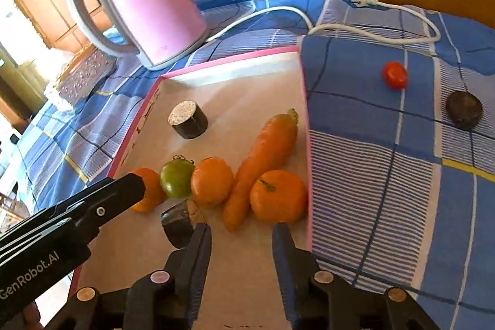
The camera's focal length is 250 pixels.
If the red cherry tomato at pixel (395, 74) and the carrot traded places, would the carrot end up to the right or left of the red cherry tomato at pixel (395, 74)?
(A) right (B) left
(A) right
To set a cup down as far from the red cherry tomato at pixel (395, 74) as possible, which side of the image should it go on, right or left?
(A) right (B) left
(B) left
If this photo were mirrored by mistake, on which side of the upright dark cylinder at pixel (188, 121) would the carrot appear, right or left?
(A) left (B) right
(A) left
